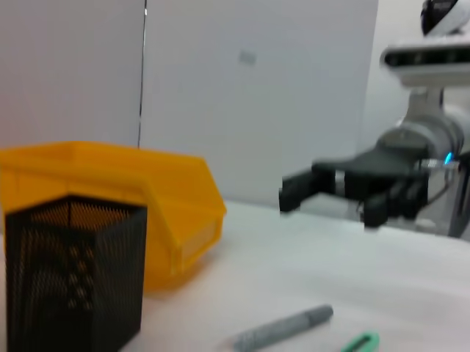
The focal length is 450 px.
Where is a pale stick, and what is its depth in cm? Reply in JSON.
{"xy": [286, 328], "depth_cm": 38.2}
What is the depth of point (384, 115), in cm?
238.7
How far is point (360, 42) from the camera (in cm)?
72.6
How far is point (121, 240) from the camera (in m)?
0.32
